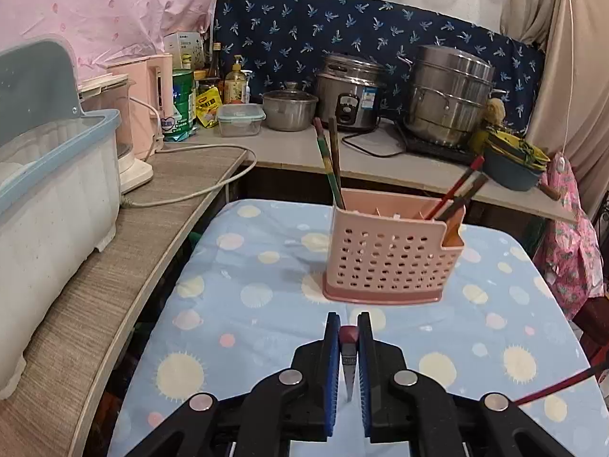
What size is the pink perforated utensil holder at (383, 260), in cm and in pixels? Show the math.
Real size ≈ 15.8 cm
Edges: (389, 304), (400, 194)
Size in the image = √((400 − 389)² + (304 − 194)²) = 111 px
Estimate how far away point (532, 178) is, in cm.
80.1
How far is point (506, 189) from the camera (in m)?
0.838
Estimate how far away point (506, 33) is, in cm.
95.4
